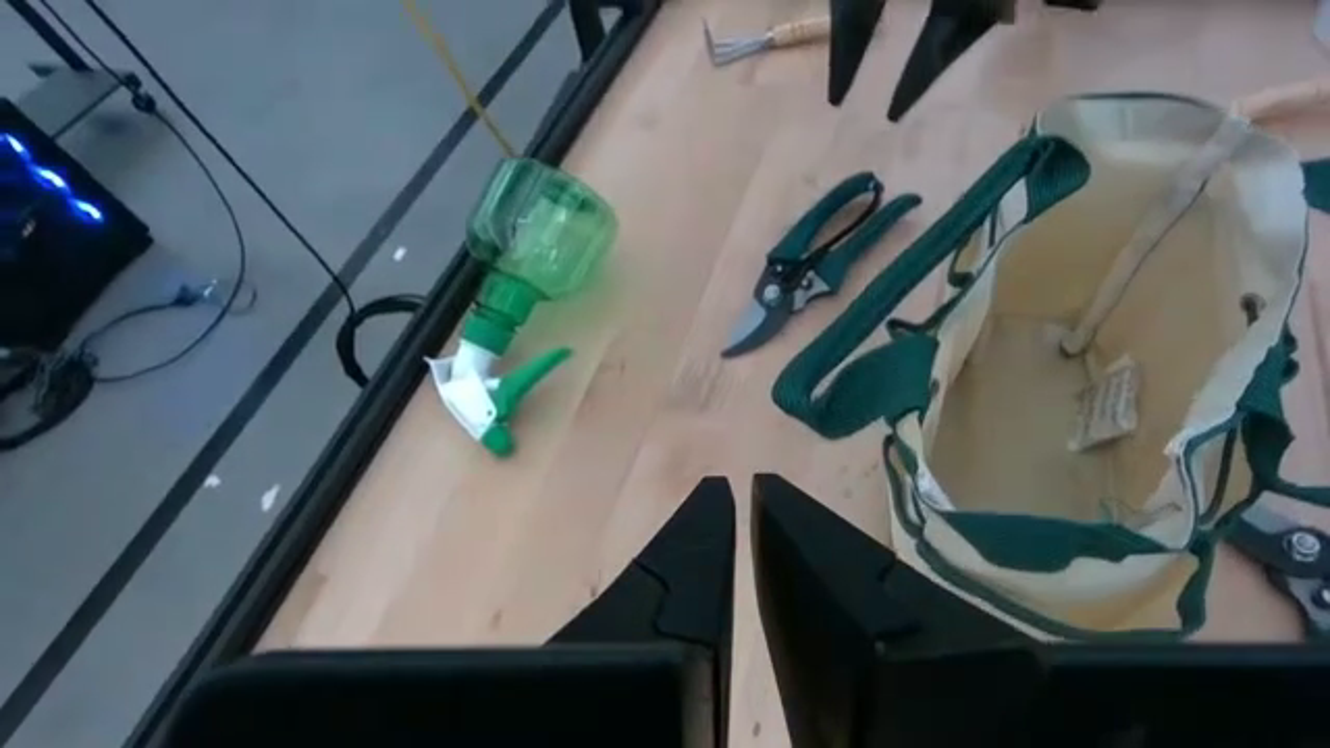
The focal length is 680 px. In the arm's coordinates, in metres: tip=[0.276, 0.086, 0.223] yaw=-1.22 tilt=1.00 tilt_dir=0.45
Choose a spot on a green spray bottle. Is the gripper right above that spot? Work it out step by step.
Green spray bottle: pixel (543, 227)
Where the gripper would land: (777, 739)
Offset right in the image ≈ -0.114 m
Offset up in the image ≈ 0.270 m
Image right, in the arm's axes = (cos(yaw), sin(yaw)) = (cos(-1.22), sin(-1.22)) = (0.344, -0.939)
Image up, in the arm's axes = (-sin(yaw), cos(yaw)) = (0.939, 0.344)
Move = offset right · image right + offset up · image up = -0.114 · (0.344, -0.939) + 0.270 · (0.939, 0.344) = (0.214, 0.200) m
New position = tip + move = (0.276, 0.086) + (0.214, 0.200) = (0.490, 0.286) m
Length of the move = √(0.214² + 0.200²) = 0.293 m
Lined up (within 0.02 m)? 0.293 ≥ 0.02, so no
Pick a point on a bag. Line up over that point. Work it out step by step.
Bag: pixel (1073, 395)
Where the gripper would land: (777, 739)
Offset right in the image ≈ 0.169 m
Offset up in the image ≈ 0.155 m
Image right, in the arm's axes = (cos(yaw), sin(yaw)) = (cos(-1.22), sin(-1.22)) = (0.344, -0.939)
Image up, in the arm's axes = (-sin(yaw), cos(yaw)) = (0.939, 0.344)
Move = offset right · image right + offset up · image up = 0.169 · (0.344, -0.939) + 0.155 · (0.939, 0.344) = (0.204, -0.105) m
New position = tip + move = (0.276, 0.086) + (0.204, -0.105) = (0.480, -0.019) m
Length of the move = √(0.204² + (-0.105)²) = 0.229 m
Lined up to begin with (within 0.02 m)? 0.229 ≥ 0.02, so no
